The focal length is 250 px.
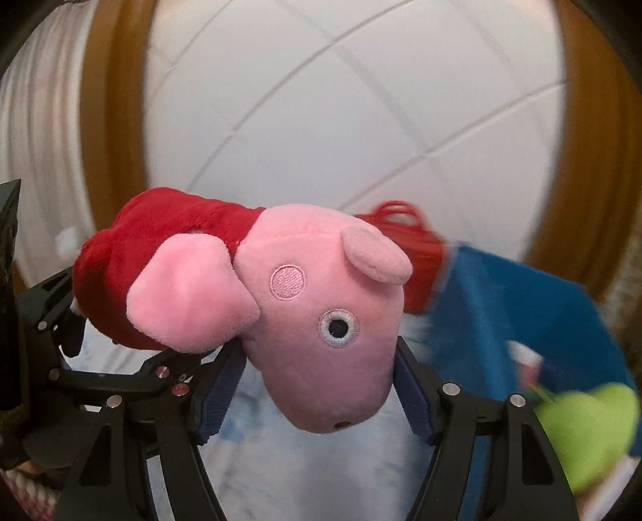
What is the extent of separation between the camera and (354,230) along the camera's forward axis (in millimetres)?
89

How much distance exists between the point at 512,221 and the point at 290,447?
0.851 meters

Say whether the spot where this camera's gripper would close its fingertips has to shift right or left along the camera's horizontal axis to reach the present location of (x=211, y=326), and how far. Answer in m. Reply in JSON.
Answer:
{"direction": "left", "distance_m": 0.036}

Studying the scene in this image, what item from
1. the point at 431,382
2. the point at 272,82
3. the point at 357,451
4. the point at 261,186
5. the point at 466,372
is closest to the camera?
the point at 431,382

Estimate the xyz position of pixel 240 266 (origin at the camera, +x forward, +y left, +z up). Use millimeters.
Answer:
(86, 27, 3)

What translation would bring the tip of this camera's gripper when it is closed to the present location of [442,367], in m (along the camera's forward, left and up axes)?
(0.223, -0.208, -0.119)

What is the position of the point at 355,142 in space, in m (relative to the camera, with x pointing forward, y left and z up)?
(0.604, -0.107, 0.360)

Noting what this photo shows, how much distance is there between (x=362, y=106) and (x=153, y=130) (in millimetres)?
769

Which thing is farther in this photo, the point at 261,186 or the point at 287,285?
the point at 261,186

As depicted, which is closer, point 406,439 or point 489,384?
point 489,384

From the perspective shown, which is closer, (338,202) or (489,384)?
(489,384)

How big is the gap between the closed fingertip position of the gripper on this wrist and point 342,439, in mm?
374

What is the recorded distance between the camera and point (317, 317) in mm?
87

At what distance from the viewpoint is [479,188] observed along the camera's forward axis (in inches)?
22.64

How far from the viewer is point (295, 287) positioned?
8.6cm

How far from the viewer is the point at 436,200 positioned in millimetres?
635

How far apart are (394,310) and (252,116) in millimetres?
743

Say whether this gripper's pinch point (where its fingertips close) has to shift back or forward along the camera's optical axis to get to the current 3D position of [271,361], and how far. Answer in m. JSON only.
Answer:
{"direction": "back", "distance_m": 0.036}

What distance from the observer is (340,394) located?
93mm

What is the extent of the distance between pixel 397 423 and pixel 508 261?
1.324 ft

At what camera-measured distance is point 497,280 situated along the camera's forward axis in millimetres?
431

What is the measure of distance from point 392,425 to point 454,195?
2.021 feet

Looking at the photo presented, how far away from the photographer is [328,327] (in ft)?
0.286

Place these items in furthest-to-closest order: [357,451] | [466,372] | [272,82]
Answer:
[272,82] > [357,451] > [466,372]

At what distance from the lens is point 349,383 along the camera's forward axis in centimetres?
9.3

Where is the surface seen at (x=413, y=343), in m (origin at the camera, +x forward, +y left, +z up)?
(0.571, -0.245, -0.177)

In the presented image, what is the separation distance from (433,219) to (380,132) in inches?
11.57
